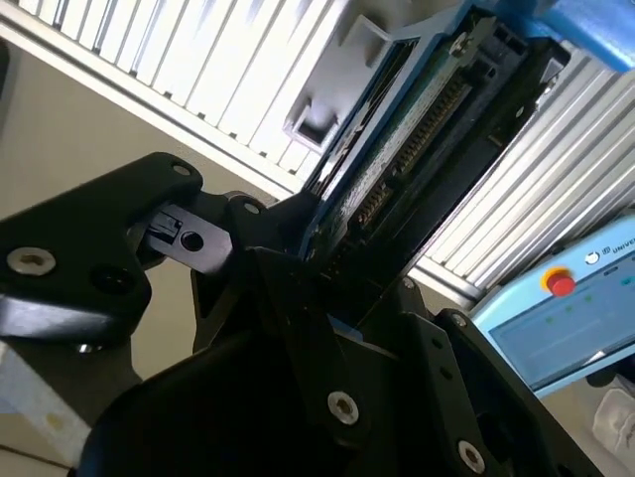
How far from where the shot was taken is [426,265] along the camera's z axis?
534 millimetres

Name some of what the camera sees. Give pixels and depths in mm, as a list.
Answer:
- disk (417, 130): 102 mm

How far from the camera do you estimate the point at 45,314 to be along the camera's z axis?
0.062m

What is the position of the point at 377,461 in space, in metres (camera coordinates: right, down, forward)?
(0.011, 0.039, 0.068)

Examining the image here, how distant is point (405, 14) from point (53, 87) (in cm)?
128.4

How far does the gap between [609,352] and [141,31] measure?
0.734 metres

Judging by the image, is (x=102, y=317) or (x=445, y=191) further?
(x=445, y=191)

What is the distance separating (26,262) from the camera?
2.57 inches

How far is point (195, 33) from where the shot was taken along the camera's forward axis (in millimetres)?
405

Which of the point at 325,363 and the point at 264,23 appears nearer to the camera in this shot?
the point at 325,363

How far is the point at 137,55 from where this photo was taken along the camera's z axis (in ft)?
1.368

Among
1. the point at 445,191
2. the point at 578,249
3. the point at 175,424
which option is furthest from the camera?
the point at 578,249

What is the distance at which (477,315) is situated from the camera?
529 mm

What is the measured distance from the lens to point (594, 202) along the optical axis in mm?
482

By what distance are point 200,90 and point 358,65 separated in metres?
0.174

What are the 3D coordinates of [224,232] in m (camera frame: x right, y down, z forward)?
(-0.025, -0.001, 0.108)

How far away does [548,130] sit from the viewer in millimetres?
442

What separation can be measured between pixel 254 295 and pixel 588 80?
0.484 meters
